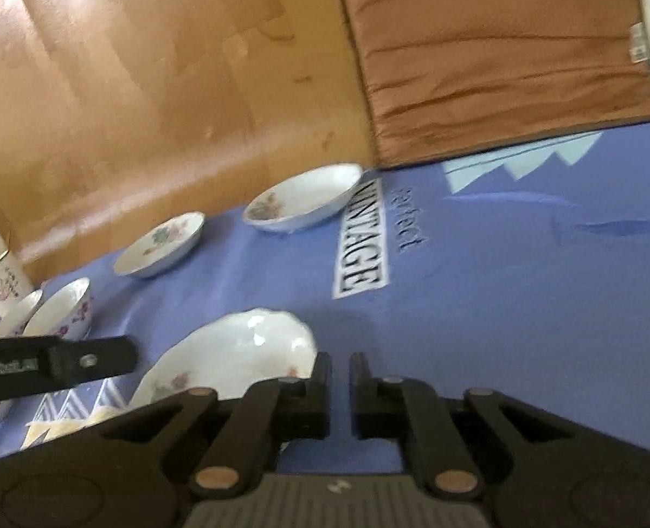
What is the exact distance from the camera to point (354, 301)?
225 mm

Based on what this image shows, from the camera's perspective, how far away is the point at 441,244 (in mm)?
240

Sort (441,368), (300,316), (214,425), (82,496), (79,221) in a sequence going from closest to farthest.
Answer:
(82,496)
(214,425)
(441,368)
(300,316)
(79,221)

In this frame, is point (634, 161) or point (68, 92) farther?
point (68, 92)

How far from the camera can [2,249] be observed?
1.933 ft

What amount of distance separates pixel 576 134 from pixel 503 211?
0.15 m

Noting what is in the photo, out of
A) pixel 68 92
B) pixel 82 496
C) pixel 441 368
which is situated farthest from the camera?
pixel 68 92

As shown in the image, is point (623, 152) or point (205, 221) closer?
point (623, 152)

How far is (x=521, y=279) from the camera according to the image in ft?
0.61

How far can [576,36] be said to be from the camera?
0.34m

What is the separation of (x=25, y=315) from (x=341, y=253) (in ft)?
1.19

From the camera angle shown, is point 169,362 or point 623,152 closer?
point 169,362

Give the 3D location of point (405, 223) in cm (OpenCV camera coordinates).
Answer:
(5.6, -2.8, 27.7)

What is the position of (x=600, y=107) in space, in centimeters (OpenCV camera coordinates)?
(29.3, -16.8, 33.6)

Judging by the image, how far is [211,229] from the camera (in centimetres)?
40.5

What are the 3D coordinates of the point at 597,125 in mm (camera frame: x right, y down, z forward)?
(255, -131, 302)

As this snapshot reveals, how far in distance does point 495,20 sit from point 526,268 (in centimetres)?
31.3

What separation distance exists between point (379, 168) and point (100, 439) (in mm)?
370

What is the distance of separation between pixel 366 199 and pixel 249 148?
0.20 m

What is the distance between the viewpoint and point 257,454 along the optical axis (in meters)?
0.06

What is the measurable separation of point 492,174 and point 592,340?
184 millimetres

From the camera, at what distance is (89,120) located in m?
0.46

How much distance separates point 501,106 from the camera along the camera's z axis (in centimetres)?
38.3
